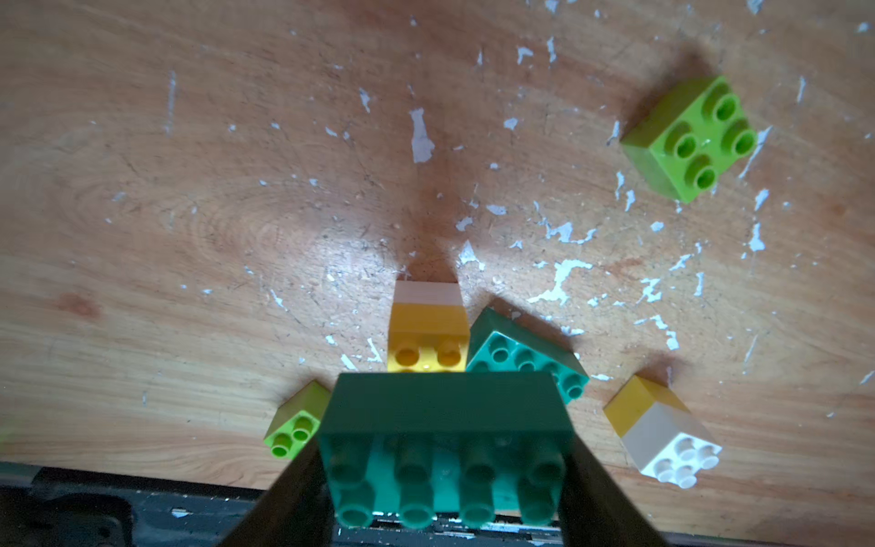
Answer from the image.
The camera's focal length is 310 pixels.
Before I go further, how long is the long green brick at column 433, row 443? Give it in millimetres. 59
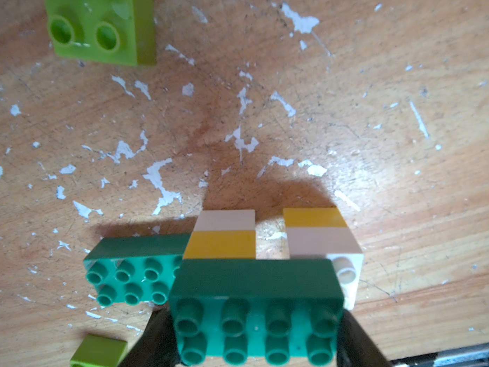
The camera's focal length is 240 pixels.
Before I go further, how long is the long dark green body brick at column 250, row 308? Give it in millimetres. 61
